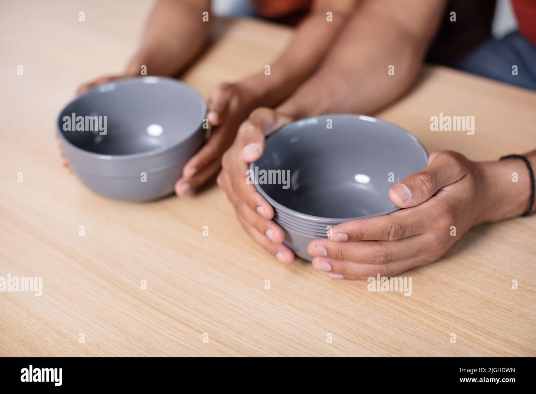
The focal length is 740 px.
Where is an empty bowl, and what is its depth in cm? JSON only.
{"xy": [333, 172], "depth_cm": 66.4}
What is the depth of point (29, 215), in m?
0.647
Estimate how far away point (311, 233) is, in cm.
54.8
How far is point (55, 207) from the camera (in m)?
0.658
